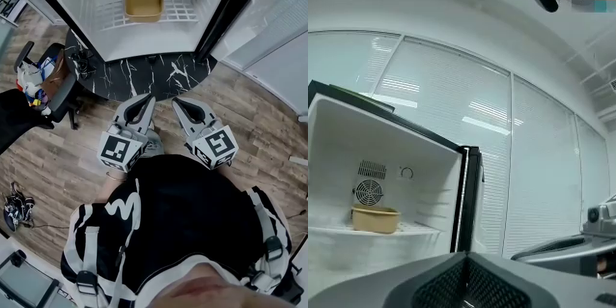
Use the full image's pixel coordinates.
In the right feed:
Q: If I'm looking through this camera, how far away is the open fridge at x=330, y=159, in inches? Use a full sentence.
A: The camera is separated from the open fridge at x=330, y=159 by 13.6 inches.
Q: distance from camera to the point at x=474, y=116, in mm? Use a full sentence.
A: Relative to the camera, the point at x=474, y=116 sits at a depth of 1145 millimeters.
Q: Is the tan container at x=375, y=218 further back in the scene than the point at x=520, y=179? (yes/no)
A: No.
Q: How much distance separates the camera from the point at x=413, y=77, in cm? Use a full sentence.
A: The z-distance from the camera to the point at x=413, y=77 is 107.0 centimeters.
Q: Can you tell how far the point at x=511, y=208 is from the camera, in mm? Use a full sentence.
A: The estimated depth of the point at x=511, y=208 from the camera is 1013 millimeters.
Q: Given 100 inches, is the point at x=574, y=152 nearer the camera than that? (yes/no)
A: Yes.
